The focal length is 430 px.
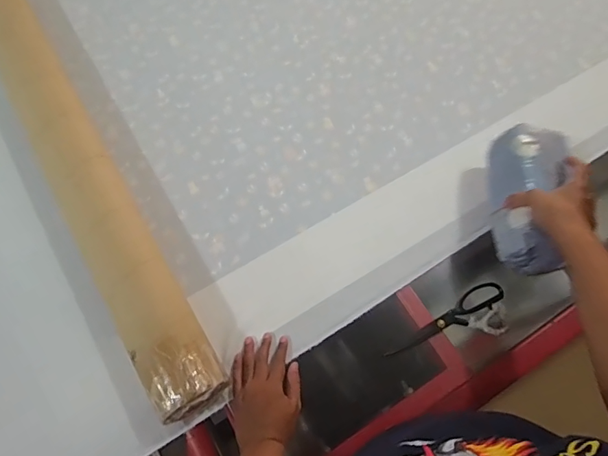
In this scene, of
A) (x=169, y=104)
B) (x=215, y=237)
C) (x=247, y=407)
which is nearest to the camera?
(x=247, y=407)

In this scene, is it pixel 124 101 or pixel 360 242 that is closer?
pixel 360 242

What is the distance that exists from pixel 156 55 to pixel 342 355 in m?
0.787

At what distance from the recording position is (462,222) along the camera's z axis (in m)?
0.752

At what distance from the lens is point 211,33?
0.926 m

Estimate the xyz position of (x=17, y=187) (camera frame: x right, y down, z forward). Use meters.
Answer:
(-0.542, -0.077, 0.813)

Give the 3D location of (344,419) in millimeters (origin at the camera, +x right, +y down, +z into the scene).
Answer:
(96, 453, 1004)

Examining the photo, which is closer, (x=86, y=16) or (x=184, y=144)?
(x=184, y=144)

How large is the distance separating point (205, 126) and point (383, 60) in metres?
0.397

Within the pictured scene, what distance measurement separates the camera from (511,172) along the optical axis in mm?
681

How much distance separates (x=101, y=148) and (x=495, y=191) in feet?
2.213

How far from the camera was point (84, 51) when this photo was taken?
0.897 m

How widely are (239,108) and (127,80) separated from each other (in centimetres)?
23.9

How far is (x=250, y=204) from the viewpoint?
0.775 m

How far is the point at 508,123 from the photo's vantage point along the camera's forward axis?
0.838 metres

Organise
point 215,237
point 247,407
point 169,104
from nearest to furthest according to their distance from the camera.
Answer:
point 247,407, point 215,237, point 169,104

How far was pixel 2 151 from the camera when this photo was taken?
833 millimetres

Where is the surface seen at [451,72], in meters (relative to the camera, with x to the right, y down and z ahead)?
(0.307, -0.322, 0.881)

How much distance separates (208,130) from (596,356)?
2.320 feet

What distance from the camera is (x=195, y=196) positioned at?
77.7cm

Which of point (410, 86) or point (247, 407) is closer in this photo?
point (247, 407)

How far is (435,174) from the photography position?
0.787 m

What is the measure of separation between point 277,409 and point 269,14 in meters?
0.812
